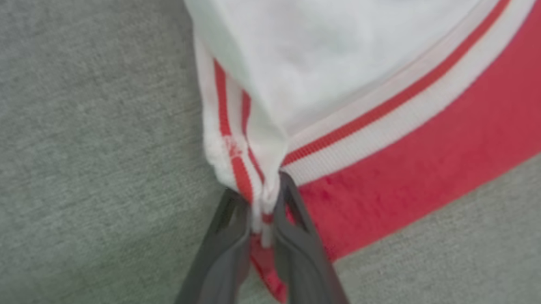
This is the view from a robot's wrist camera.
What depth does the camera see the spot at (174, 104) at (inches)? It's 3.5 in away.
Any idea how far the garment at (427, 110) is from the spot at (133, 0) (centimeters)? Estimated: 8.8 cm.
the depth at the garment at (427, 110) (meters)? Roughly 0.103 m from the viewpoint.
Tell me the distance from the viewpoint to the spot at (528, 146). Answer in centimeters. I'd say 11.5 cm.
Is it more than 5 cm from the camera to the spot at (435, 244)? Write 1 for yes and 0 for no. 1
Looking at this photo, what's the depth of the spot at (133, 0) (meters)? 0.084 m.
